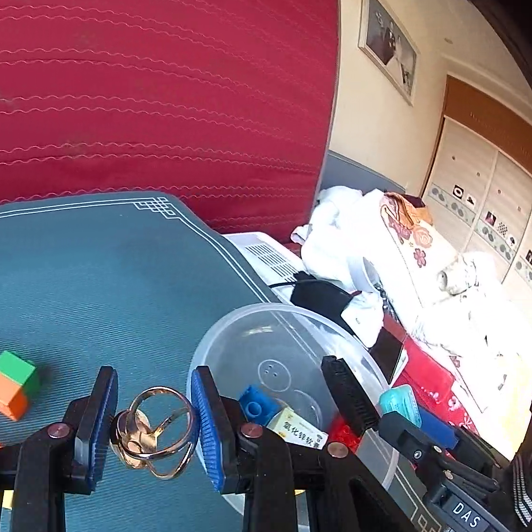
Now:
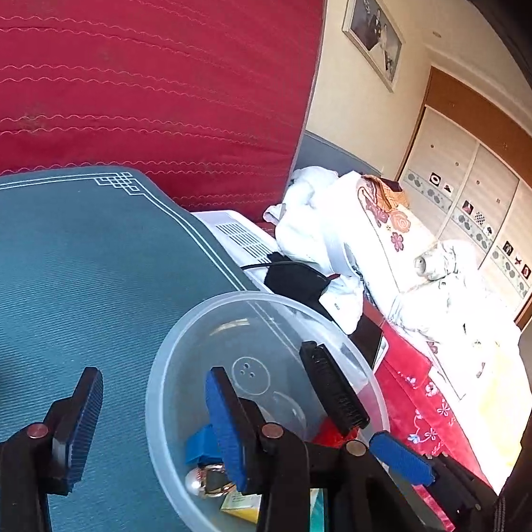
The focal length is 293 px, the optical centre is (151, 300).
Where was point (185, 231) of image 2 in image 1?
[218, 252]
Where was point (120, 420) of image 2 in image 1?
[163, 408]
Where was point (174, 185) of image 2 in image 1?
[206, 209]
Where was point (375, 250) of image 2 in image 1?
[398, 266]
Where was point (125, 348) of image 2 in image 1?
[167, 350]
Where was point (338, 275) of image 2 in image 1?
[360, 292]
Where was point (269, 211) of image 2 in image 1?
[296, 232]
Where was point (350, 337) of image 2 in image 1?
[369, 351]
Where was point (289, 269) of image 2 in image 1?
[313, 286]
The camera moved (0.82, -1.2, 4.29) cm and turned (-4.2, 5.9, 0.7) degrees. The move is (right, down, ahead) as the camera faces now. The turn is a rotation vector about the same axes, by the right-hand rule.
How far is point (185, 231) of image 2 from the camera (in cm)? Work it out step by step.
In image 1: (218, 252)
Lens distortion: small
Corrected for the turn = (218, 252) rotated by (4.2, -5.9, -0.7) degrees = (187, 230)
Parallax in x = 187 - 185 = 2 px, too small to triangulate
Depth by eye ≈ 37.9 cm
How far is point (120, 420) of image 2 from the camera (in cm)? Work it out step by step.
In image 1: (163, 408)
Lens distortion: too large to triangulate
Depth by eye ≈ 19.1 cm
